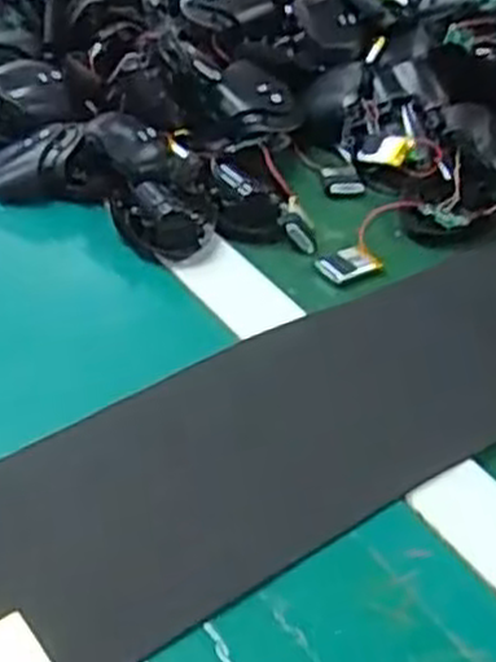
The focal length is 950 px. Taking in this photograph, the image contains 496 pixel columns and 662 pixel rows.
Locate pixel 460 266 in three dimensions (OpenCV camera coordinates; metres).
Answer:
(0.113, -0.035, 0.531)

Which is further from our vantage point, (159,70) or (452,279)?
(159,70)

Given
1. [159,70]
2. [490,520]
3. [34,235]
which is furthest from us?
[159,70]

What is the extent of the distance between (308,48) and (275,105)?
58mm

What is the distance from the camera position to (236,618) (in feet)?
1.105

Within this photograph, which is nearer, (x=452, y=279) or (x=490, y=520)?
(x=490, y=520)

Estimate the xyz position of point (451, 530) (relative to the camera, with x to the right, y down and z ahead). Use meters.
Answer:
(0.078, 0.077, 0.376)

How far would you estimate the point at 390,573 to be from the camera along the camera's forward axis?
1.168 ft

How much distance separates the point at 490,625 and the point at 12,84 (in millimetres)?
388

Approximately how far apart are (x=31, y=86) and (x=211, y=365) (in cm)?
22.6

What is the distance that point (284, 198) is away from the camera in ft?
1.782

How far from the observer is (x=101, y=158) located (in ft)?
1.722

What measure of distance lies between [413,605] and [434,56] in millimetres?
384

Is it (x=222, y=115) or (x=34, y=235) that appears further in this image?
(x=222, y=115)

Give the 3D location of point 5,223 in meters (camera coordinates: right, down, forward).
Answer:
(-0.135, -0.060, 0.520)

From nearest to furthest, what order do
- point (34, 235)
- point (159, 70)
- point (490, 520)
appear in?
point (490, 520)
point (34, 235)
point (159, 70)

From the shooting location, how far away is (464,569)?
364 millimetres

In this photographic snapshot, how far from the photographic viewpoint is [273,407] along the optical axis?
438 mm

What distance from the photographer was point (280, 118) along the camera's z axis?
0.592 meters

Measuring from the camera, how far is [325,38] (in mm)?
631

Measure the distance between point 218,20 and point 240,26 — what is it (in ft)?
0.055

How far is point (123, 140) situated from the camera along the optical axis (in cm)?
53.0

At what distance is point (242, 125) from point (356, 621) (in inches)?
13.46
